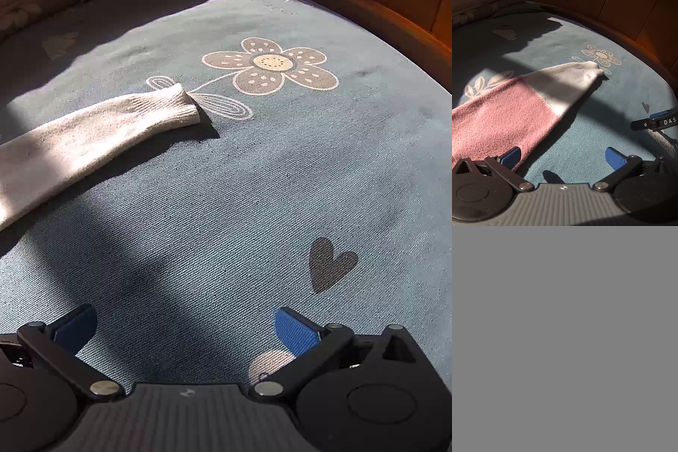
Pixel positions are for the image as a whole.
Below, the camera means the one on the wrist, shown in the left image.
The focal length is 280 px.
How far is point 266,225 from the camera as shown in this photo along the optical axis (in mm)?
191

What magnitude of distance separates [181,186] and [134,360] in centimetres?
12.7

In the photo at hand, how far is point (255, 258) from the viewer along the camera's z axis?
18.0 cm

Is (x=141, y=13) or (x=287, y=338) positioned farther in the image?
(x=141, y=13)

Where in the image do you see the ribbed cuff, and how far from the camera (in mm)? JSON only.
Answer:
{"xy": [186, 107], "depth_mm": 232}

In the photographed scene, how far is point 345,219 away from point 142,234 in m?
0.148

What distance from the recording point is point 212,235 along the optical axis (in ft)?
0.613

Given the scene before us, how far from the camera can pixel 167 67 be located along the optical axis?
288 millimetres

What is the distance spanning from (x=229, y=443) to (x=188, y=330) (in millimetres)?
122

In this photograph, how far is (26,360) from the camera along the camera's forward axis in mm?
67

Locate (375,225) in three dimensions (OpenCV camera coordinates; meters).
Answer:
(0.117, -0.002, 0.193)

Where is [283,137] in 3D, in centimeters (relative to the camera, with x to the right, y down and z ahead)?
(5.1, -7.6, 23.0)

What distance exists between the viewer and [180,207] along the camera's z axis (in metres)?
0.196

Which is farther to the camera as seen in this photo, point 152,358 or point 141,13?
point 141,13

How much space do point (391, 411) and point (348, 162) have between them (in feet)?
0.693

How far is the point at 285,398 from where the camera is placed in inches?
2.24

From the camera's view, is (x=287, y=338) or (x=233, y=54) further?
(x=233, y=54)

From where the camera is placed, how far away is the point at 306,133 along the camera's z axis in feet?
0.769

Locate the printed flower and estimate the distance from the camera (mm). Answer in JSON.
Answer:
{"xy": [272, 66], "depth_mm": 292}
